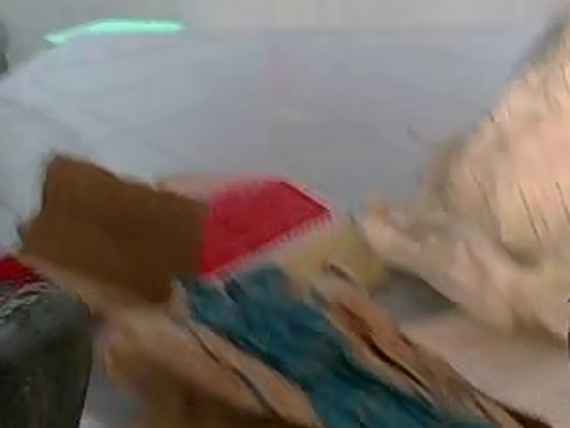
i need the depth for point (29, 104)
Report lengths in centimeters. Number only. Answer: 58.7
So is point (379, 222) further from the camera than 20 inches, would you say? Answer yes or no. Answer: No.
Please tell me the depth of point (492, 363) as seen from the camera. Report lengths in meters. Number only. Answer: 0.239
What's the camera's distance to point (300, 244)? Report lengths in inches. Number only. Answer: 12.2
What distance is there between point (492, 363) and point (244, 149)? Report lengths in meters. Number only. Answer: 0.263
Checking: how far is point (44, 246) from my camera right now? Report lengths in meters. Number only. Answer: 0.320
